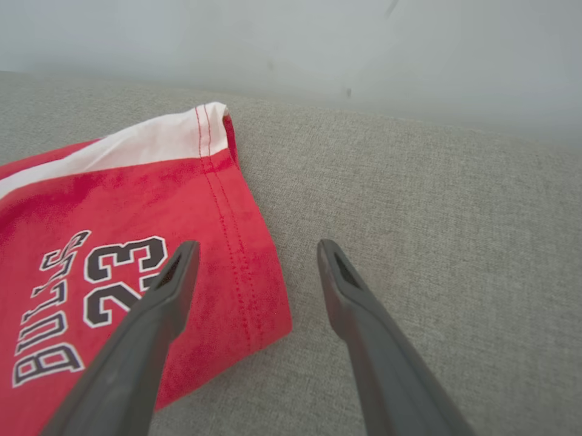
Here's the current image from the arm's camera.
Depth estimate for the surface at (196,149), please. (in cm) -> 15.0cm
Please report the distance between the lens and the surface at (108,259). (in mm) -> 114mm
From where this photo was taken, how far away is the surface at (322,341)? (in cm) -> 12.2cm
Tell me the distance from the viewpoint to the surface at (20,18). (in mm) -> 368mm
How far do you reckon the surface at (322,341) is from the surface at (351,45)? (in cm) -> 26.6cm
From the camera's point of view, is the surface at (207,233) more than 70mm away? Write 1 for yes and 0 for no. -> 1
